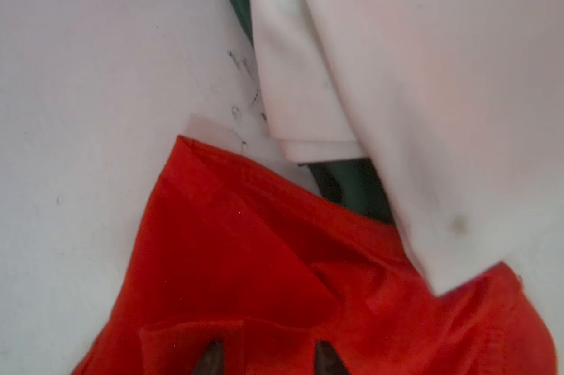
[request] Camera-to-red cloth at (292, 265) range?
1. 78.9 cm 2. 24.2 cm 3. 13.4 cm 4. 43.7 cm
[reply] 3
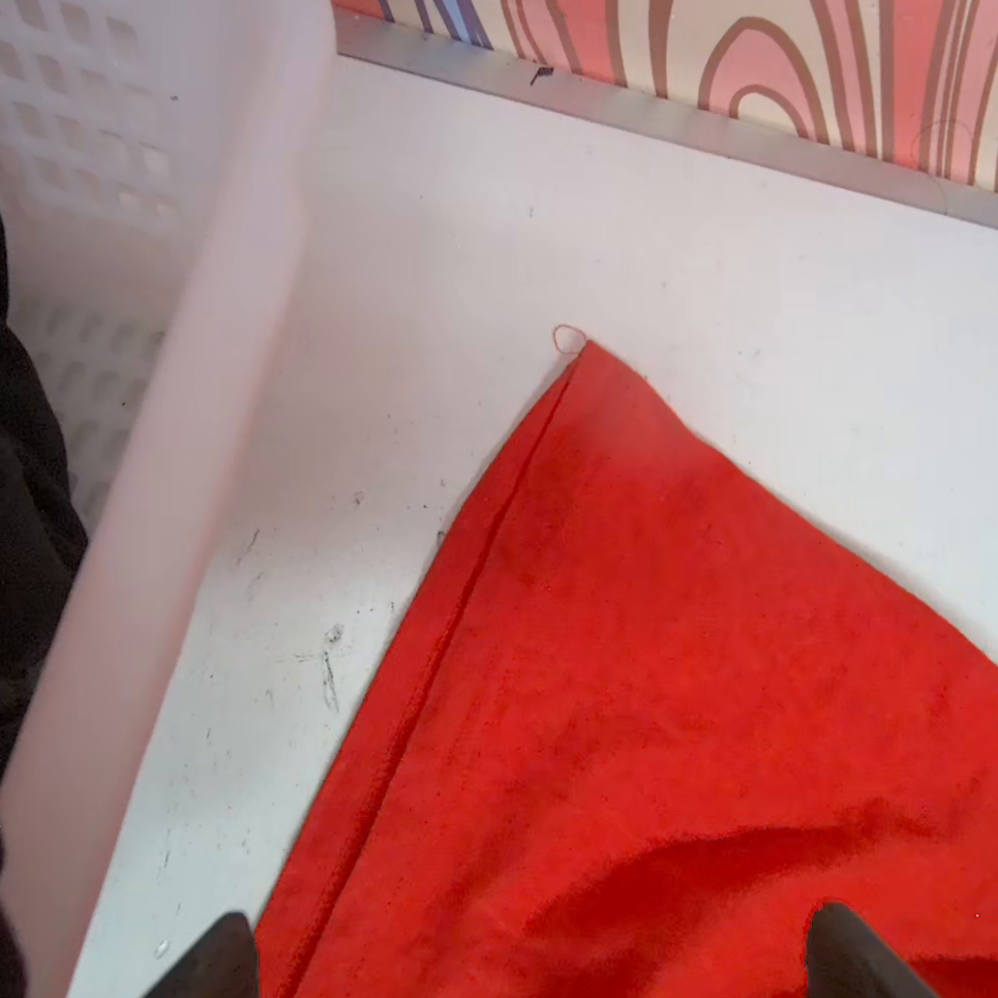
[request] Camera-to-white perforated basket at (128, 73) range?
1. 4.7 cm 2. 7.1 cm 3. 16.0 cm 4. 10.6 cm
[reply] 3
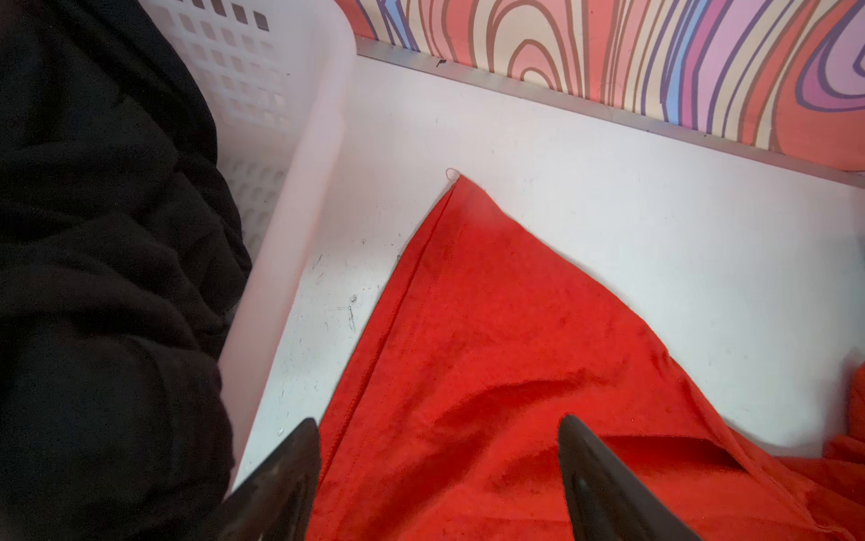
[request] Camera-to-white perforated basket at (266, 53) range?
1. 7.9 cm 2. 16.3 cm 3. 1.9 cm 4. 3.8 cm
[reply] 2
